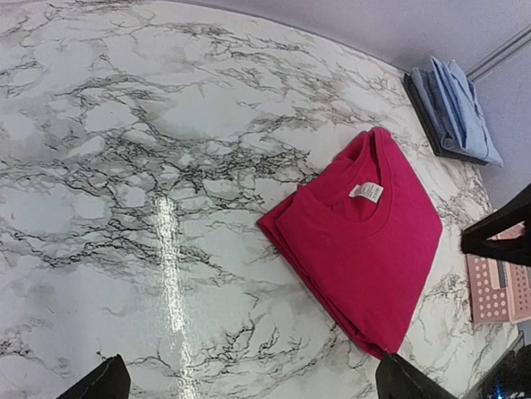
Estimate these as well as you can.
**Quick one: fingertip distance to the red garment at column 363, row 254?**
27.2 cm.

